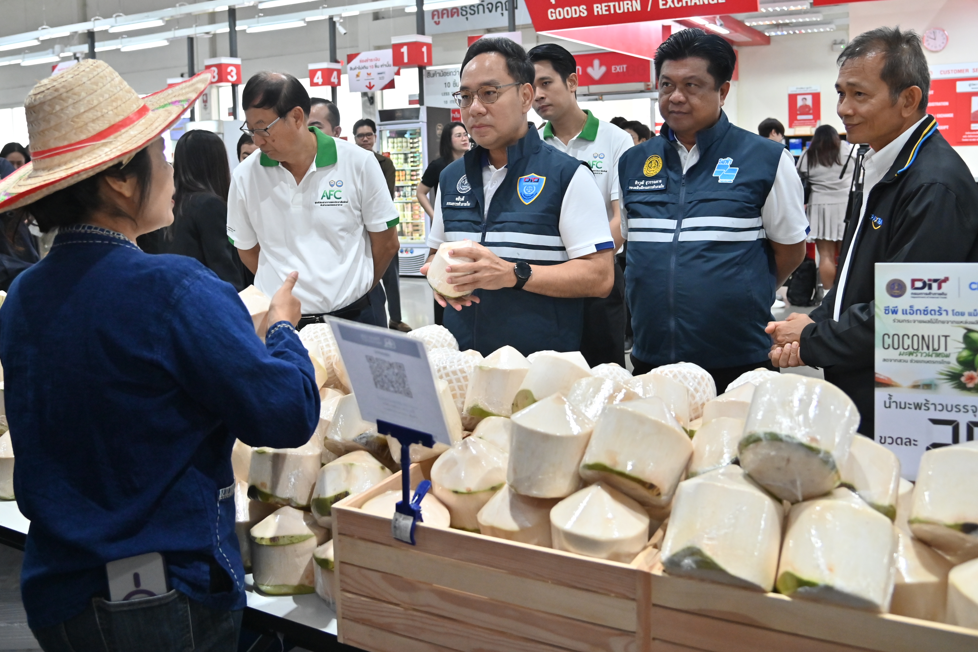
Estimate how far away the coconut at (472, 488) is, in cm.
124.0
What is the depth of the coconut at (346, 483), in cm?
133.0
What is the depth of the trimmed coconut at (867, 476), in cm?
103.0
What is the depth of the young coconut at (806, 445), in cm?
103.0
